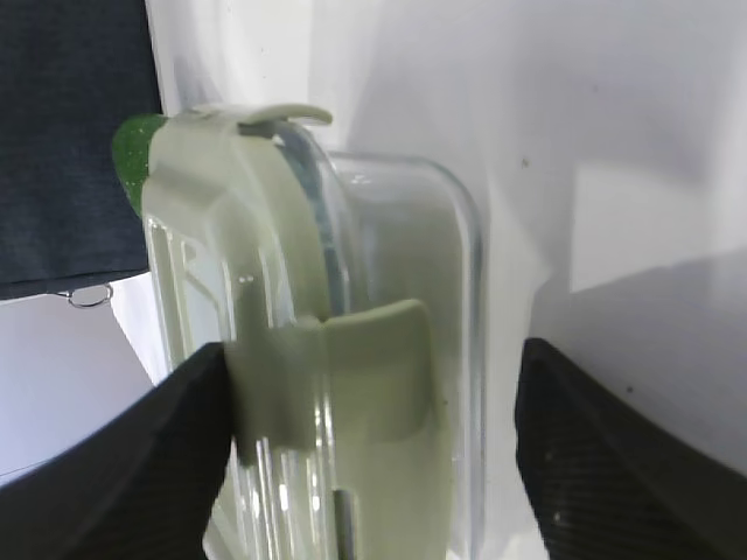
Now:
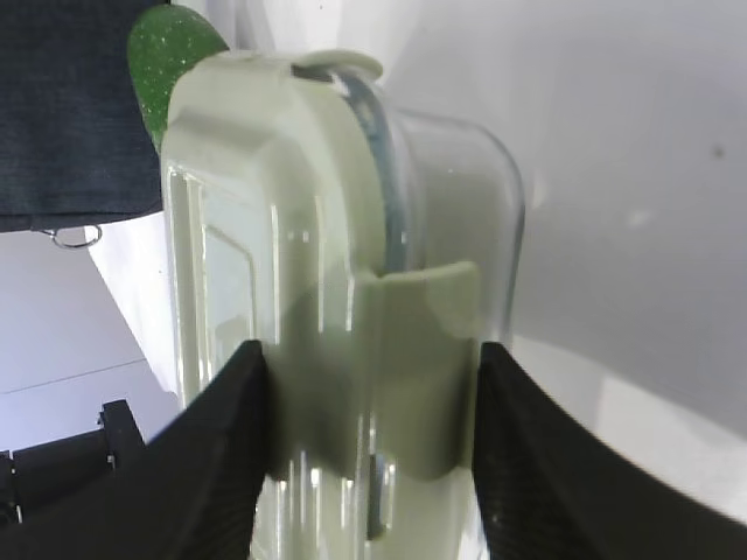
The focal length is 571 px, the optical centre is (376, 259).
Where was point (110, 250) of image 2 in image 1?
[128, 305]
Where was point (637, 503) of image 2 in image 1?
on the gripper
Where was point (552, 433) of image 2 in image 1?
on the gripper
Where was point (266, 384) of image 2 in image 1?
on the gripper
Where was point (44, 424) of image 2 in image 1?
hidden
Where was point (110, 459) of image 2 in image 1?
hidden
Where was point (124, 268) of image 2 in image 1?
[141, 322]
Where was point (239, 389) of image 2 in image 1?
on the gripper
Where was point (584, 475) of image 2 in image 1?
on the gripper
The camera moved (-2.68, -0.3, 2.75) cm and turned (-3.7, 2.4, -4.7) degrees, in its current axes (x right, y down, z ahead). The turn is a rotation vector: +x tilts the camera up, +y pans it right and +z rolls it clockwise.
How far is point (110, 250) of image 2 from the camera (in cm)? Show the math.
Same point in image 1: (128, 305)
Lens distortion: small
Corrected for the turn = (128, 305) rotated by (3.7, -2.4, 4.7) degrees = (98, 247)
Disparity in x = 98 - 110 = -12 px
Pixels from centre = 98 - 376 = -278 px
Depth = (focal length * move right - pixels from centre * move ahead) / disparity = (571 * (-2.68) - (-278) * 2.75) / (-12) = (-1530.28 - (-764.5)) / (-12) = -765.78 / (-12) = 63.8 cm
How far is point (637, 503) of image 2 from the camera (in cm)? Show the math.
Same point in image 1: it moves with the camera, so can't triangulate
Estimated depth: about 6.6 cm
